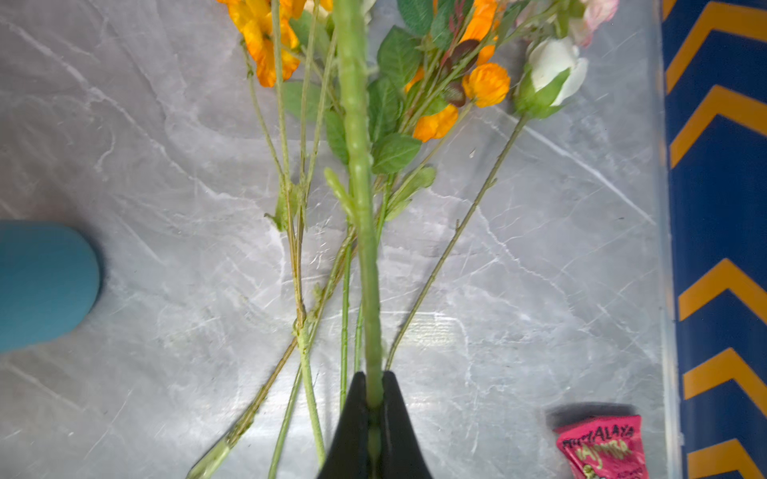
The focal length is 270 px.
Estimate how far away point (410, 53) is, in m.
0.247
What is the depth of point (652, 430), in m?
0.259
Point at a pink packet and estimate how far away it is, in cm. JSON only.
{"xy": [600, 444], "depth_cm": 25.2}
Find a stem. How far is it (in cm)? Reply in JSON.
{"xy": [523, 120], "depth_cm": 23.7}
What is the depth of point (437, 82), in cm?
23.5
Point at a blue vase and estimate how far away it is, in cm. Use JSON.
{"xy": [60, 283], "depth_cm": 21.5}
